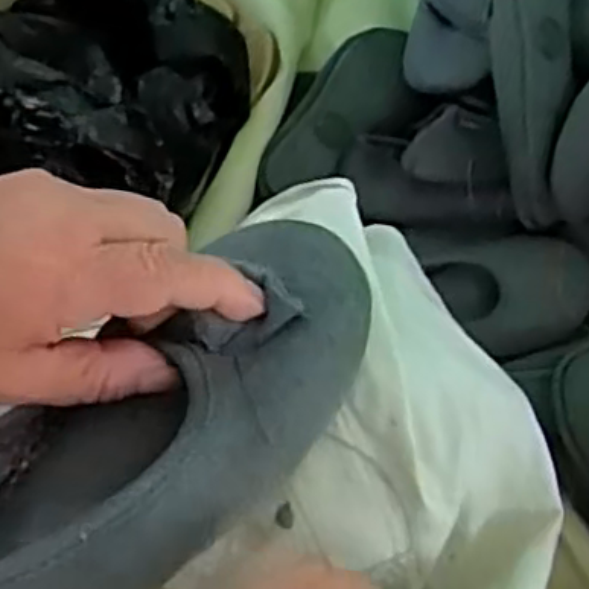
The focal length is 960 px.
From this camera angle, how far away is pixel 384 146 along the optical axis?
33.28 inches

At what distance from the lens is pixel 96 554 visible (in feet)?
1.035

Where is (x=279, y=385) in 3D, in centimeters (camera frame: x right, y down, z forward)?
(-0.5, 3.3, 34.7)

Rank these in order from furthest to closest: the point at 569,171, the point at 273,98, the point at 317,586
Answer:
the point at 273,98 → the point at 569,171 → the point at 317,586

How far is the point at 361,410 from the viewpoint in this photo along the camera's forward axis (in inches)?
14.54

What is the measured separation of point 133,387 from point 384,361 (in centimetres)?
9.7

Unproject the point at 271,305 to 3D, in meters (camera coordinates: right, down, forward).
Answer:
(-0.008, 0.004, 0.356)

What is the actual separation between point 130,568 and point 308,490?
0.250ft

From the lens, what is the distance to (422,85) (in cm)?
86.9

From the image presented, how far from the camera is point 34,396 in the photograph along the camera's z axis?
346 mm

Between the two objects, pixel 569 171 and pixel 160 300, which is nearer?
pixel 160 300

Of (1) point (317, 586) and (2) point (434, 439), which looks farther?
(2) point (434, 439)

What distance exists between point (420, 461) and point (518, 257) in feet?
1.399

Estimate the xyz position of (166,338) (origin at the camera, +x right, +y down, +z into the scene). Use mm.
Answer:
(-47, 16, 364)

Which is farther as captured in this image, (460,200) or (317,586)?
(460,200)

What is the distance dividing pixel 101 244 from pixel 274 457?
94 millimetres

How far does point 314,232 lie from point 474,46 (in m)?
0.542

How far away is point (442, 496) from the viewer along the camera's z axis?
0.384m

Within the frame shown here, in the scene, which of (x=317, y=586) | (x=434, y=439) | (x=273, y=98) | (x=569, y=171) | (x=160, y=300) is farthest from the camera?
(x=273, y=98)

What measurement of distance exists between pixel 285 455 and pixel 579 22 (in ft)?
1.953

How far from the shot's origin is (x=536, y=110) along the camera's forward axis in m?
0.792

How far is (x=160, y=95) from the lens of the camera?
0.786 m

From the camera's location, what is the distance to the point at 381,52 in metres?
0.910
